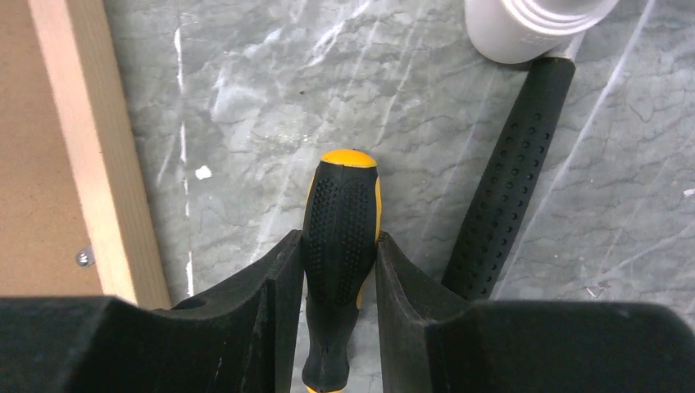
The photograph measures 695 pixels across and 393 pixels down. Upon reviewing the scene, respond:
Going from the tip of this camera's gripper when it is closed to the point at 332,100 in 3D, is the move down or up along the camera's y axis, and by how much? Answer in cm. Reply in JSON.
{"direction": "up", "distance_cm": 5.8}

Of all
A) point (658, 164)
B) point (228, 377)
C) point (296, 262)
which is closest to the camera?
point (228, 377)

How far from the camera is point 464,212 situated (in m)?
0.150

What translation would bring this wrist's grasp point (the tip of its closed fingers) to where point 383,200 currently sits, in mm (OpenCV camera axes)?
(18, -16, 3)

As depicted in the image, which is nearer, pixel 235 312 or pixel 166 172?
pixel 235 312

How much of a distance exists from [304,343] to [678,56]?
193mm

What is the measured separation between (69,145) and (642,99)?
0.227 metres

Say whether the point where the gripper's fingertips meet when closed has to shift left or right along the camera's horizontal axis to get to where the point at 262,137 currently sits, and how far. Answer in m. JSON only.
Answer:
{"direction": "left", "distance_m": 0.034}

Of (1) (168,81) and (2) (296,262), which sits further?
(1) (168,81)

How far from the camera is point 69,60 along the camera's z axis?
0.134 meters

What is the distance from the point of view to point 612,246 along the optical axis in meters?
0.147

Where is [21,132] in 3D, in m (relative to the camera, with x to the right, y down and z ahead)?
(-0.146, -0.028, 0.155)

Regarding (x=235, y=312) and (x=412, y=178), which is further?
(x=412, y=178)

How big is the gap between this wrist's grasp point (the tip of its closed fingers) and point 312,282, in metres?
0.023

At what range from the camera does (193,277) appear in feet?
0.540

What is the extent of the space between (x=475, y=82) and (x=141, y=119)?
0.474 feet

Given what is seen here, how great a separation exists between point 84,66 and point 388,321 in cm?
14.7

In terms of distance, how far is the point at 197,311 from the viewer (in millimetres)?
64

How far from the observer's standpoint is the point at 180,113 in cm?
15.5

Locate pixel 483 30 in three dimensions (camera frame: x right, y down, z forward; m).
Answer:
(0.042, -0.054, 0.116)

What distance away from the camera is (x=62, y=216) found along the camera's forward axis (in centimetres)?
15.9

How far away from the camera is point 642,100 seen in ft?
0.454

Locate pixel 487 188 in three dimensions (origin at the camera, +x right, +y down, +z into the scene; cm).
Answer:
(5.1, -0.2, 13.6)

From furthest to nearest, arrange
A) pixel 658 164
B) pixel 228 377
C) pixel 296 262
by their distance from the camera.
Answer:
pixel 658 164 → pixel 296 262 → pixel 228 377

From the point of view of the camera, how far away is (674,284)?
0.147 metres

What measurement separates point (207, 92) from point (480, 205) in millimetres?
123

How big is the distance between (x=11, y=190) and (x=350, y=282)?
0.530 ft
